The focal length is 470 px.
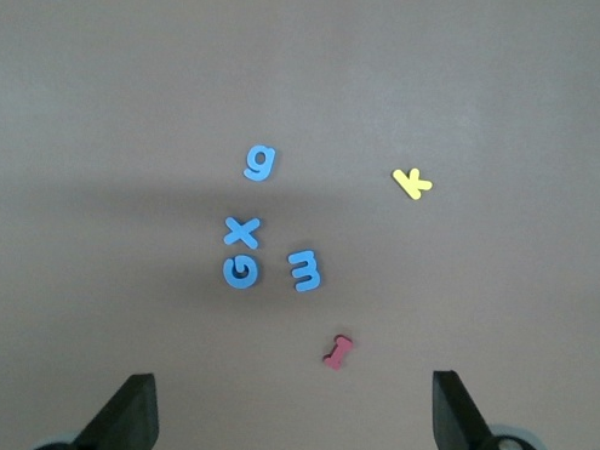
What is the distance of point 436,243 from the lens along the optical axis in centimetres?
43.3

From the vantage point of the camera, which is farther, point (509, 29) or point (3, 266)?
point (3, 266)

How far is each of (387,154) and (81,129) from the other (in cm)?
28.0

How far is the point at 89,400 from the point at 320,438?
22.9 cm

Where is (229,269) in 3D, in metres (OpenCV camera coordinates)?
(-0.065, 0.041, 0.441)

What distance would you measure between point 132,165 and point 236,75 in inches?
4.97

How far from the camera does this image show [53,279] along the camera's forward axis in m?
0.456

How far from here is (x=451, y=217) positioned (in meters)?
0.429

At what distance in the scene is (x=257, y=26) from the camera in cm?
41.4

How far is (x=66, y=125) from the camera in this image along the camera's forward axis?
1.427 ft

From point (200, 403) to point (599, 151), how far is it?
447 millimetres

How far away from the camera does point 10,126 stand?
1.435 feet

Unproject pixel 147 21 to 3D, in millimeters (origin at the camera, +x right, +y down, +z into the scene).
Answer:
(-136, -182, 418)

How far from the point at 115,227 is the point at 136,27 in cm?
18.2

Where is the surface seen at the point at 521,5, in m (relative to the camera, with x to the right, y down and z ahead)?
(0.198, -0.196, 0.399)

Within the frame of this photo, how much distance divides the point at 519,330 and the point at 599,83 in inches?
9.51

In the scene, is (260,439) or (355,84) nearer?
(355,84)

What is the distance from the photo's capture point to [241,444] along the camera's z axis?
471 millimetres

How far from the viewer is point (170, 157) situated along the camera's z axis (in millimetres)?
435

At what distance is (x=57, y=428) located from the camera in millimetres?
478

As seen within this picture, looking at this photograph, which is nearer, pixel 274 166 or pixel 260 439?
pixel 274 166
